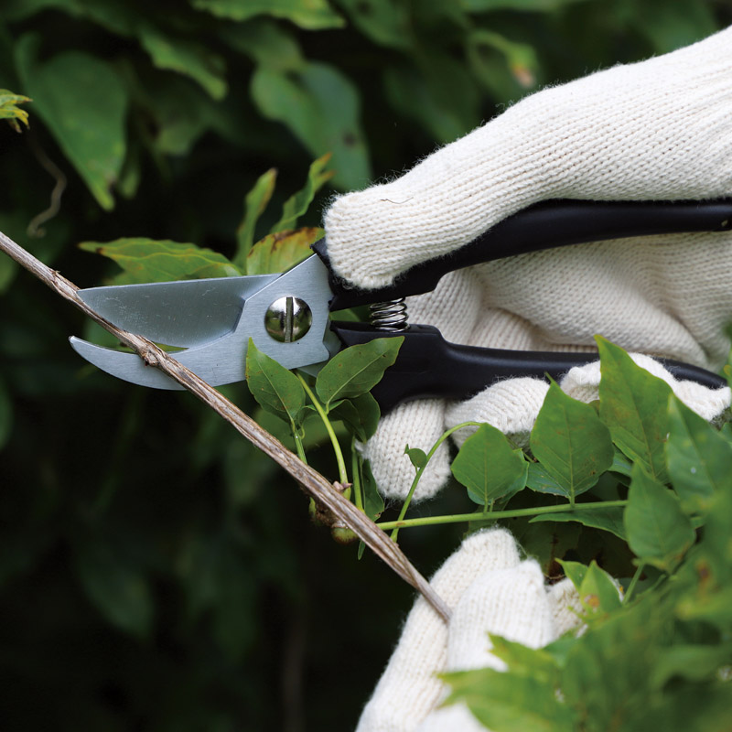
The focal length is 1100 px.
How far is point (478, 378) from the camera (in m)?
0.368
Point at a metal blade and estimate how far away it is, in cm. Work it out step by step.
Position in the image: (236, 340)
Endpoints: (102, 370), (328, 307)
Size in pixels = sqrt((328 - 102)^2 + (370 - 307)^2) = 235 px
Actual size ≈ 7.3 cm
Distance = focal length * actual size / size in pixels = 1100 * 7.3 / 235 = 34.2 cm
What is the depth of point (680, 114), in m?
0.360
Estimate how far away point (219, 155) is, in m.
0.598
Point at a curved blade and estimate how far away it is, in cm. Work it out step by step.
Position in the image: (177, 307)
Endpoints: (90, 306), (278, 276)
Size in pixels = sqrt((278 - 90)^2 + (306 - 276)^2) = 190 px
Actual size ≈ 5.9 cm
Distance = focal length * actual size / size in pixels = 1100 * 5.9 / 190 = 34.2 cm
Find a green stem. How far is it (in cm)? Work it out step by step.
Position in the image: (500, 513)
Endpoints: (376, 524), (627, 502)
Size in pixels = sqrt((627 - 376)^2 + (524 - 502)^2) = 252 px
Actual size ≈ 7.1 cm
Distance = focal length * actual size / size in pixels = 1100 * 7.1 / 252 = 31.0 cm
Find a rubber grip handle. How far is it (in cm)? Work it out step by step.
Position in the image: (471, 366)
Endpoints: (342, 341), (724, 380)
Size in pixels = sqrt((724 - 342)^2 + (380 - 341)^2) = 384 px
Actual size ≈ 12.6 cm
Distance = focal length * actual size / size in pixels = 1100 * 12.6 / 384 = 36.1 cm
